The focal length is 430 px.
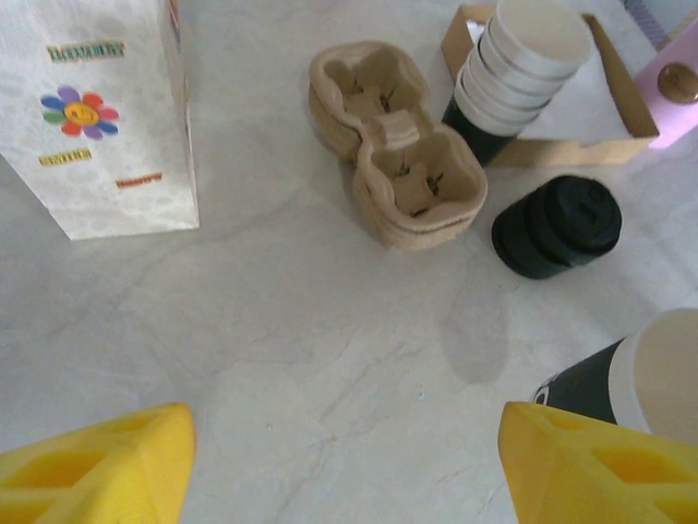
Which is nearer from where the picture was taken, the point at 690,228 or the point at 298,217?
the point at 298,217

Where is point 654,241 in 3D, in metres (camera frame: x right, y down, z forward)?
(0.383, -0.027, 0.520)

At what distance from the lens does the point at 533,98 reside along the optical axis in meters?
0.366

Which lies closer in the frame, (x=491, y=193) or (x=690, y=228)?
(x=491, y=193)

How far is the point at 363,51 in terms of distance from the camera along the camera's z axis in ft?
1.420

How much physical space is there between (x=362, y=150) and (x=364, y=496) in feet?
0.956

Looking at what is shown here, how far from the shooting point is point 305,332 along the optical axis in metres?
0.388

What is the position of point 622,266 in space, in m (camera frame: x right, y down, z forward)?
(0.325, 0.004, 0.494)

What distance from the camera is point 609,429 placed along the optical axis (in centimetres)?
7.6

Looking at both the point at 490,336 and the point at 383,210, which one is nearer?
the point at 383,210

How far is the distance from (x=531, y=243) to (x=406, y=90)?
198mm

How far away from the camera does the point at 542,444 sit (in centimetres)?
7.5

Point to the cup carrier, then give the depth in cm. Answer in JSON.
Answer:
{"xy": [397, 164], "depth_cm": 41.2}

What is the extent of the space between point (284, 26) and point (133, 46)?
1.214 feet

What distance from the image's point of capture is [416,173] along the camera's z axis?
0.428 meters

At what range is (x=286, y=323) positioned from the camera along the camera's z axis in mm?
388

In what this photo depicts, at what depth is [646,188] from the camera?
0.556 meters

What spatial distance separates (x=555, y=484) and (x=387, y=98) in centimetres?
43.5
